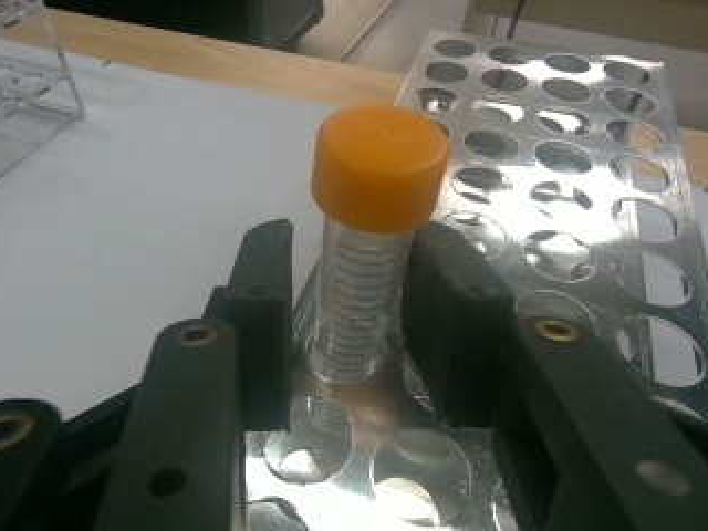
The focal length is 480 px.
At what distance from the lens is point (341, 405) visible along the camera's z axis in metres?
0.10

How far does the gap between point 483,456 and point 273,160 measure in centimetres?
21.8

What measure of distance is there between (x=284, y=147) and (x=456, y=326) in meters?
0.23

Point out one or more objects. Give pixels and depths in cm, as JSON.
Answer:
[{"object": "orange-capped tube", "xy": [366, 233], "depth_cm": 7.4}, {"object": "metal rack", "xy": [576, 200], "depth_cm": 15.3}]

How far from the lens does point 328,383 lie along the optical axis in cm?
10.7

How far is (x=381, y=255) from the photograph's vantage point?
0.08 meters

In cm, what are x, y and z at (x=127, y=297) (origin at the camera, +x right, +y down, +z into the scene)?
(-10.1, 1.4, 20.6)

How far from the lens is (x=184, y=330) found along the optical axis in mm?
72

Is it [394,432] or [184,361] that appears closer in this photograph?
[184,361]

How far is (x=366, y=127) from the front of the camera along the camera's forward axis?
0.08 meters

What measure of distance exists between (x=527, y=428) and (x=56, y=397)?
17.4 cm

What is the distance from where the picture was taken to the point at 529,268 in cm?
13.3

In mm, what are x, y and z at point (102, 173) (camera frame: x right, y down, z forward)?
(-142, -52, 260)

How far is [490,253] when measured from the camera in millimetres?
136

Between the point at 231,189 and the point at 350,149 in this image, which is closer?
the point at 350,149

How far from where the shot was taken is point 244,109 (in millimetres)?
310

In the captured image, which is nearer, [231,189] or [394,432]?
[394,432]

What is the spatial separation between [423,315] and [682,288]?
88mm
